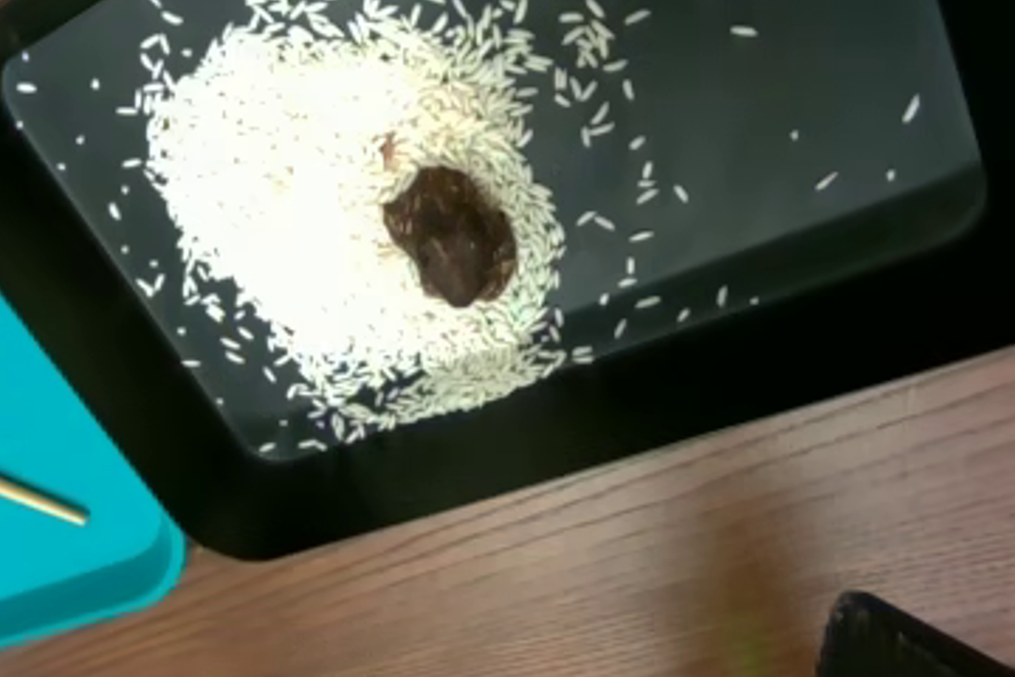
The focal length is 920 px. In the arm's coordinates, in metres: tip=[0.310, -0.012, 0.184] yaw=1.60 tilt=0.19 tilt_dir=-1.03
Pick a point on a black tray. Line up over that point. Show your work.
Black tray: pixel (906, 280)
Where the gripper would land: (489, 101)
Error right in the picture ≈ 0.118 m
Error up in the picture ≈ -0.043 m
Picture right, in the arm's axes = (cos(yaw), sin(yaw)) = (cos(1.60), sin(1.60)) = (-0.029, 1.000)
Picture up, in the arm's axes = (-sin(yaw), cos(yaw)) = (-1.000, -0.029)
Move = error right × picture right + error up × picture up = 0.118 × (-0.029, 1.000) + (-0.043) × (-1.000, -0.029) = (0.040, 0.119) m
New position = tip + move = (0.310, -0.012) + (0.040, 0.119) = (0.350, 0.107) m
Distance to move = √(0.040² + 0.119²) = 0.126 m
Lined up to begin with (within 0.02 m)? 0.126 ≥ 0.02, so no
